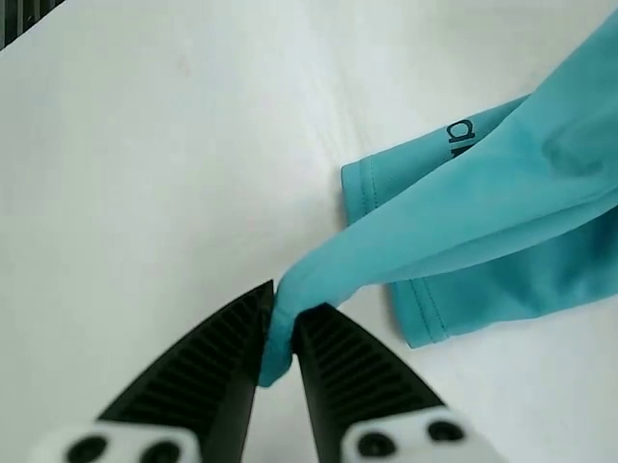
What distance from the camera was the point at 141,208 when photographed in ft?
1.131

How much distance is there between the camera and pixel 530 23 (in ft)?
0.766

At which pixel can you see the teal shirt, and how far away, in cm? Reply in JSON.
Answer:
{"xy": [503, 193], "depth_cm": 17.3}

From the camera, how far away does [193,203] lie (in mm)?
319

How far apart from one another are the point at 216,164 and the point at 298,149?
67mm

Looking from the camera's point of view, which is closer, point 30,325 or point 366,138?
point 366,138

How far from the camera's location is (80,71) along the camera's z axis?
411 mm

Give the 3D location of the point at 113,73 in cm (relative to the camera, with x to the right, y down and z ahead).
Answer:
(-17.2, -13.9, 38.7)

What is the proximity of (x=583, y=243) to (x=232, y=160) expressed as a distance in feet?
0.711

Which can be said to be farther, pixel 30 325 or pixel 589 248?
pixel 30 325

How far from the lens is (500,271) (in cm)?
20.9

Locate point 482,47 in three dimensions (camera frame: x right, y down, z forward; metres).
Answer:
(0.096, -0.102, 0.243)

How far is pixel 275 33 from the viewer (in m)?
0.309

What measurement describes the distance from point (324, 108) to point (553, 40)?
130mm

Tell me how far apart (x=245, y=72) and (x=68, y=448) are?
0.289m

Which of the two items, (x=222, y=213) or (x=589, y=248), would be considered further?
(x=222, y=213)

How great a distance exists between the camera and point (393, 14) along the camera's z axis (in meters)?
0.271

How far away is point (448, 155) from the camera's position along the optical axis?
22.5 centimetres
